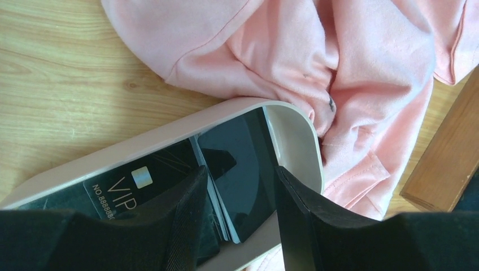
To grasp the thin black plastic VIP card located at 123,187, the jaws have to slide left.
